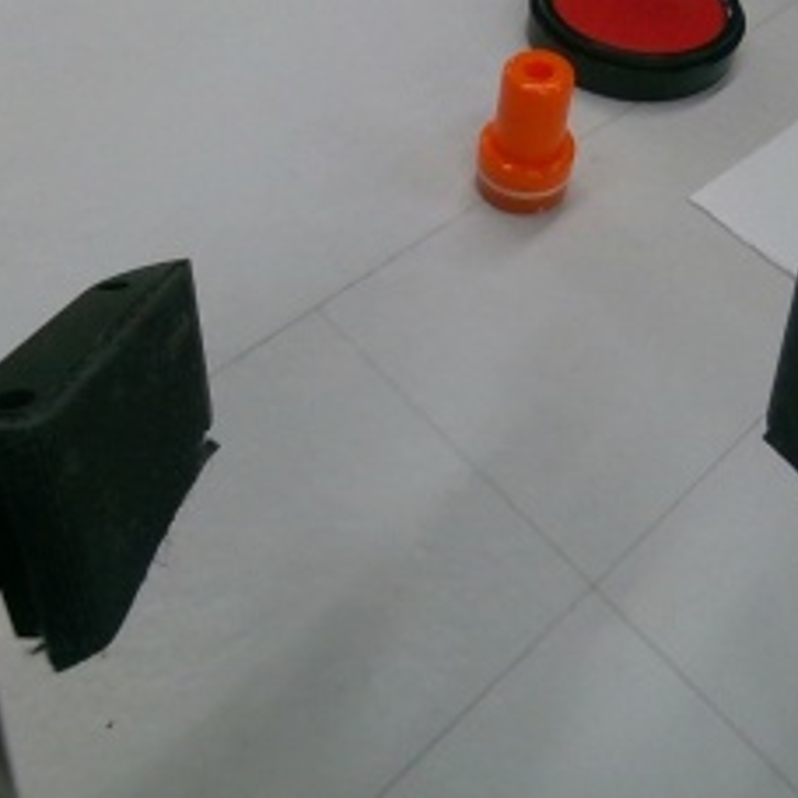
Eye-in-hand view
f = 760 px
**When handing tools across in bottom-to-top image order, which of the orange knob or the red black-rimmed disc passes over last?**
the red black-rimmed disc

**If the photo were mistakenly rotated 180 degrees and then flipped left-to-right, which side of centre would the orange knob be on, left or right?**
right

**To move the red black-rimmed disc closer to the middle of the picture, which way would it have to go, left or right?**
left

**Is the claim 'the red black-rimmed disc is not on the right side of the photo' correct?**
no

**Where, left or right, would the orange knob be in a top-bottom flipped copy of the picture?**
right

